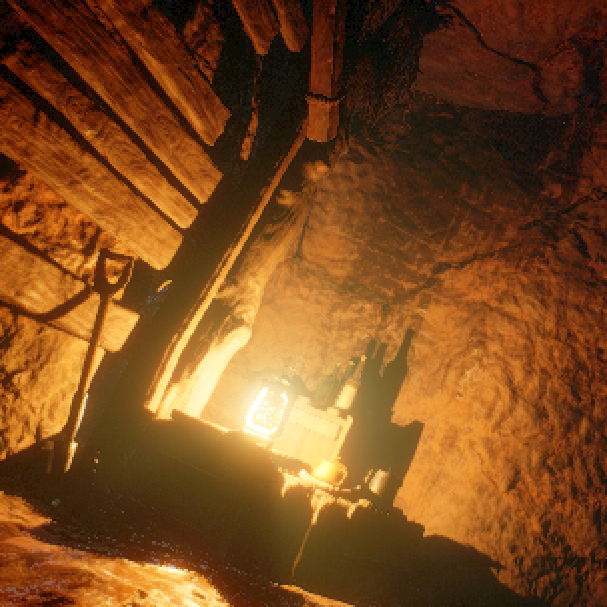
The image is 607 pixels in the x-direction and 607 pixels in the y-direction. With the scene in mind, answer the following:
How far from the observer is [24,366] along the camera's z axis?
11.7 ft

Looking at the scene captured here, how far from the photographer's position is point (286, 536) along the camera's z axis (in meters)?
3.97

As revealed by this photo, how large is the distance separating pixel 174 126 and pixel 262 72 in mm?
1611

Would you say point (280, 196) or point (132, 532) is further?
point (280, 196)

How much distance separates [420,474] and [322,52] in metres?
3.44

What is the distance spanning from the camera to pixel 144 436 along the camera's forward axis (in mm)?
4441

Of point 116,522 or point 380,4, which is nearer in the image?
point 116,522

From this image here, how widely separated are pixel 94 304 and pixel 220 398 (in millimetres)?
2606

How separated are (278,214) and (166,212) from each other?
94 cm

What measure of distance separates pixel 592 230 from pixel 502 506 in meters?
2.50

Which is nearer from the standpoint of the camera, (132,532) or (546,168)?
(132,532)

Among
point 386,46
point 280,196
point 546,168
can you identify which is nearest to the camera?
point 280,196

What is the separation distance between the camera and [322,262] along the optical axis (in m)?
6.32

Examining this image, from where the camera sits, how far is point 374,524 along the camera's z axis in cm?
394

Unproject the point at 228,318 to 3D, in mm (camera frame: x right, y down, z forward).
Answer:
(-471, 82, 4535)

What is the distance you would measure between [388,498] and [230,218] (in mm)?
2084

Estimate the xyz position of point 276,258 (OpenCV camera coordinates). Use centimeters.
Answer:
(-17, -33, 468)

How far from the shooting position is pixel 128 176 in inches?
143

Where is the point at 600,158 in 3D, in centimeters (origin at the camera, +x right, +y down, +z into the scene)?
(271, -132, 538)

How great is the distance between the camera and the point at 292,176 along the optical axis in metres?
4.79

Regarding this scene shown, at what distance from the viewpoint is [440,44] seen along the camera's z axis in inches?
229

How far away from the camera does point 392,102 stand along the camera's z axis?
5332 mm

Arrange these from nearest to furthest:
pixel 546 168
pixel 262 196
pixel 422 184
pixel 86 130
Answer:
pixel 86 130
pixel 262 196
pixel 546 168
pixel 422 184
